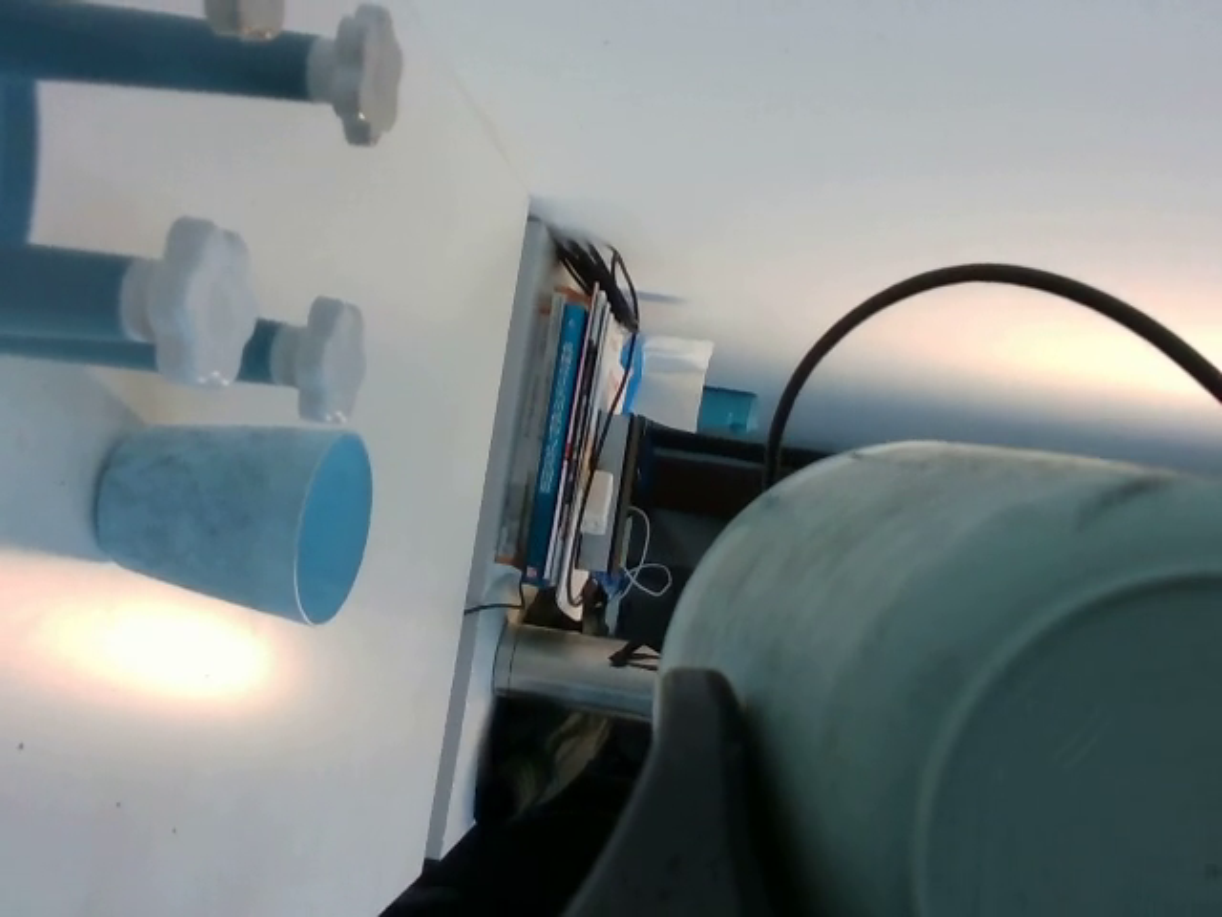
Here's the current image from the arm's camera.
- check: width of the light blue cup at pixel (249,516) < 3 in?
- Yes
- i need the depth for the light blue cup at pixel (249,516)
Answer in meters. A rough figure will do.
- 0.31 m
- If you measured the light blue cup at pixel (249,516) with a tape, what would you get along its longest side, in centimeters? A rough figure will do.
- 7 cm
